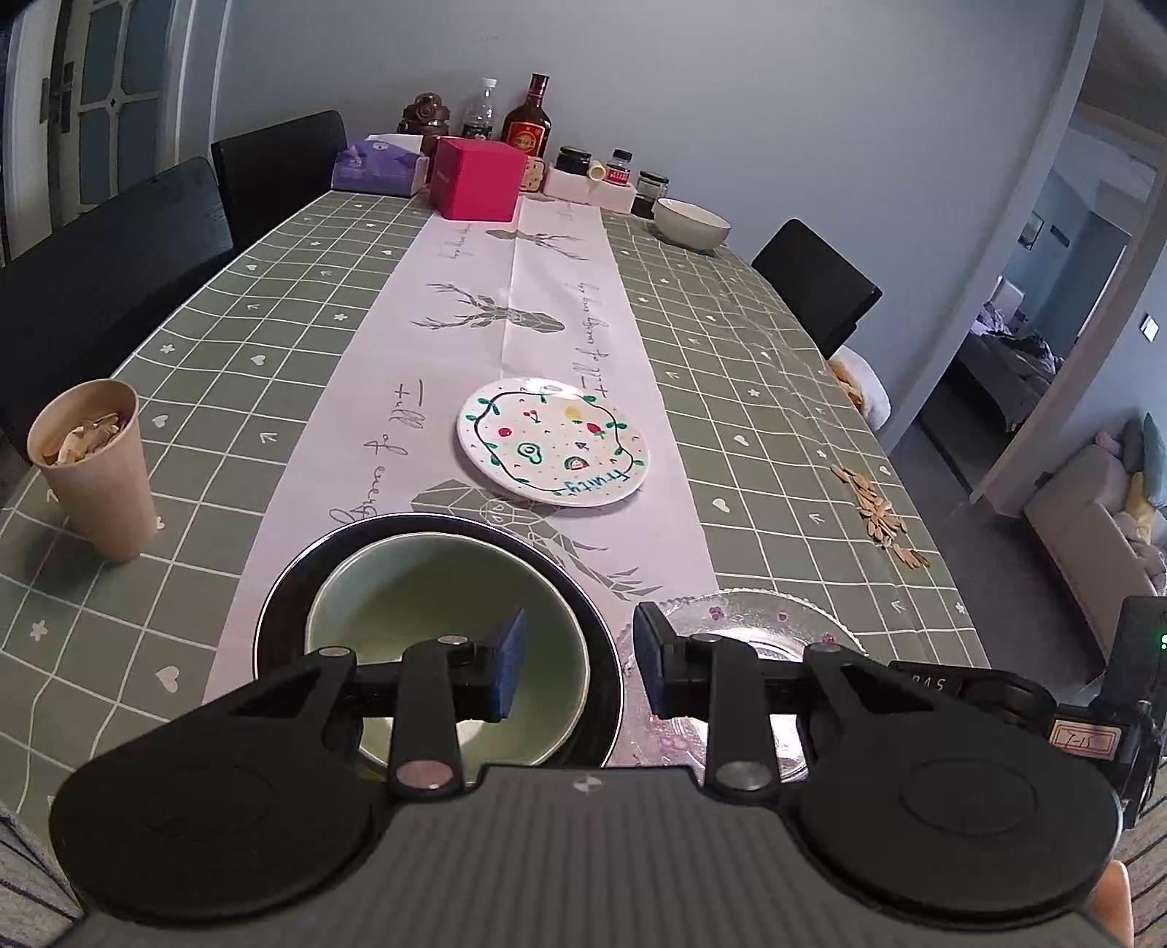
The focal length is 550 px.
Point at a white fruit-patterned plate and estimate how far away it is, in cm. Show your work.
Location: (553, 451)
Edge pixels: (465, 401), (639, 487)
Apparent span = sqrt((639 - 465)**2 + (487 - 401)**2) = 194 px
Actual span ~ 14.7 cm
Distance from the camera = focal length * actual span / apparent span = 550 * 14.7 / 194 = 41.7 cm
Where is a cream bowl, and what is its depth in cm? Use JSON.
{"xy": [691, 223], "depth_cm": 87.3}
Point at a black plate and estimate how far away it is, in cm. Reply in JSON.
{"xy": [438, 526], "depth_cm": 21.0}
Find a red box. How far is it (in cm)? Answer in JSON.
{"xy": [478, 179], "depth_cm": 72.1}
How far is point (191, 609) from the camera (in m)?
0.235
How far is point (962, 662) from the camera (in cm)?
36.3
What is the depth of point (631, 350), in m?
0.568
